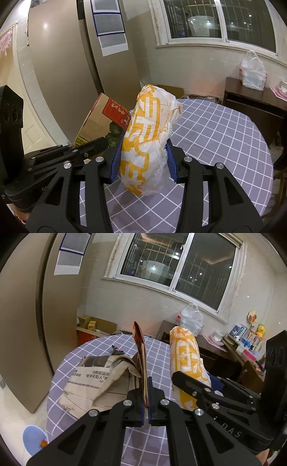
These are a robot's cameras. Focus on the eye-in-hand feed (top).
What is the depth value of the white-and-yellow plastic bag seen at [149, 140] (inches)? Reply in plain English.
About 3.9 inches.
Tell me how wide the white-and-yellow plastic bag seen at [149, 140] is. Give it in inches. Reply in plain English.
About 1.7 inches, judging by the image.
